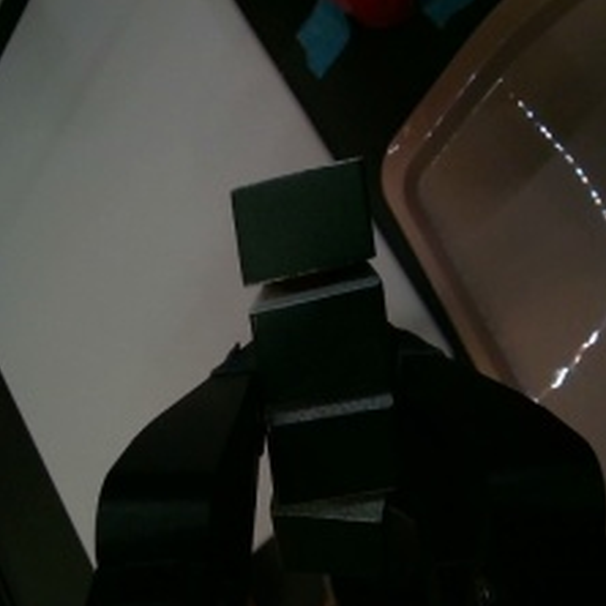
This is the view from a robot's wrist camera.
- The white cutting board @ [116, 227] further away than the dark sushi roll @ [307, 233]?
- Yes
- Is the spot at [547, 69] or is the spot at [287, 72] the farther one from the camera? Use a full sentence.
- Seen from the camera, of the spot at [547, 69] and the spot at [287, 72] the further one is the spot at [287, 72].
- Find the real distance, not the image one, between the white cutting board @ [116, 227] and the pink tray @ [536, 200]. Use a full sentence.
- The white cutting board @ [116, 227] and the pink tray @ [536, 200] are 10 inches apart.
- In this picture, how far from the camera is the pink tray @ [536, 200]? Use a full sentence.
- Relative to the camera, the pink tray @ [536, 200] sits at a depth of 8 inches.
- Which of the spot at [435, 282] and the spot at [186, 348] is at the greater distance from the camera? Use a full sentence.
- Looking at the spot at [435, 282] and the spot at [186, 348], the one further back is the spot at [186, 348].
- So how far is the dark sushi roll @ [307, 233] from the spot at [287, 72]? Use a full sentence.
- The Euclidean distance from the dark sushi roll @ [307, 233] to the spot at [287, 72] measures 6 inches.
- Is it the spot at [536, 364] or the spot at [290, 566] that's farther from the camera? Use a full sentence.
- Between the spot at [536, 364] and the spot at [290, 566], the object deeper in the scene is the spot at [536, 364].
